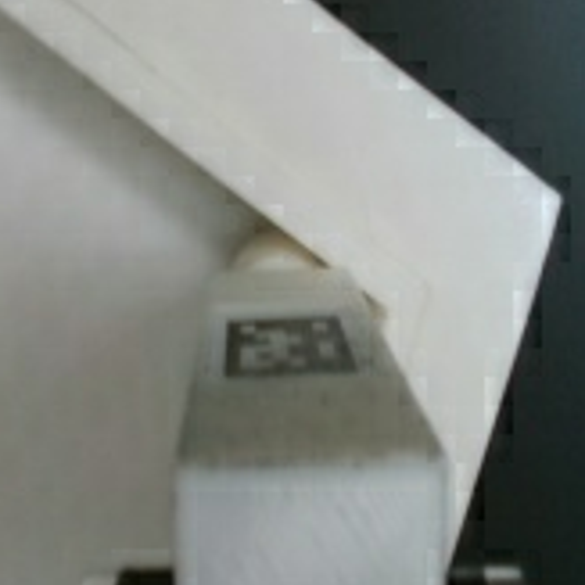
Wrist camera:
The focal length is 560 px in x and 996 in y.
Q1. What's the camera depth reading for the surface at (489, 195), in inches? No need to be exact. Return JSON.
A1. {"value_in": 5}

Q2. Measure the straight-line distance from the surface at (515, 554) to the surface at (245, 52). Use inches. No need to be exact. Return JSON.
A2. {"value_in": 4}

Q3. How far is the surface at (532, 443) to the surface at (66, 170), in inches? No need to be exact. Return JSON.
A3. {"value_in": 5}

